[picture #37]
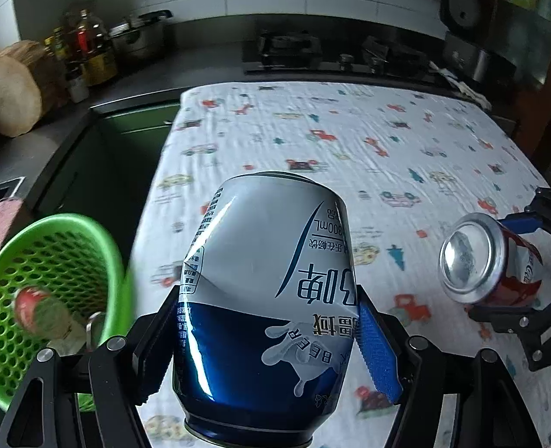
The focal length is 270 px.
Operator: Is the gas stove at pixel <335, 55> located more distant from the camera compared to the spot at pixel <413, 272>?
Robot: Yes.
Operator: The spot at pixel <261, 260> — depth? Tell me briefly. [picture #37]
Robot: Close to 99 millimeters.
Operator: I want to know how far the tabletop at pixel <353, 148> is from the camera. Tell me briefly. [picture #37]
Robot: Around 379 millimeters.
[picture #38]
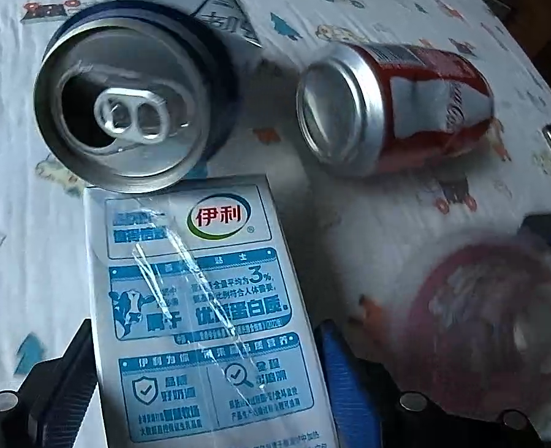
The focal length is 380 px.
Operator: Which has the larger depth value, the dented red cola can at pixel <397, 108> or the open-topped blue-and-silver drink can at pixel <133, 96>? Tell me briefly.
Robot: The dented red cola can.
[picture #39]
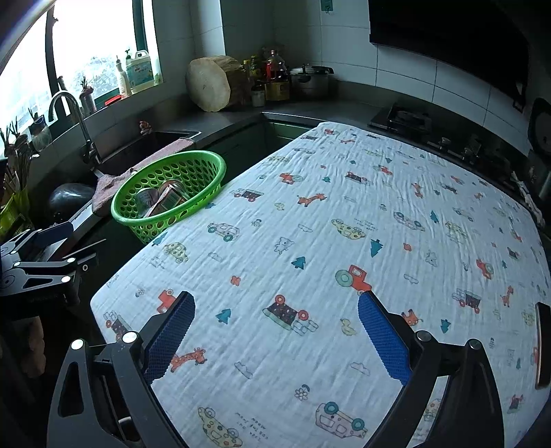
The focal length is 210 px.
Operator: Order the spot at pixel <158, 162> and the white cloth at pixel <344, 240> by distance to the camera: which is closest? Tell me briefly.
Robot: The white cloth at pixel <344, 240> sits closer.
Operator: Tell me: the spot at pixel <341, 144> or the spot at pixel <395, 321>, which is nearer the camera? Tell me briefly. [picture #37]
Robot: The spot at pixel <395, 321>, it seems.
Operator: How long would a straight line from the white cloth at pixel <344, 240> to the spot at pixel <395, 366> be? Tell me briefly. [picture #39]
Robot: roughly 215 millimeters
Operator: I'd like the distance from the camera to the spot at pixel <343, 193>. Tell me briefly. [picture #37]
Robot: Approximately 318 millimeters.
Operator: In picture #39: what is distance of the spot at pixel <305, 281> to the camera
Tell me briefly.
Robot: Looks like 235 millimeters.
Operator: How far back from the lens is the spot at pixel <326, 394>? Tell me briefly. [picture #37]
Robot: Approximately 78 millimeters.
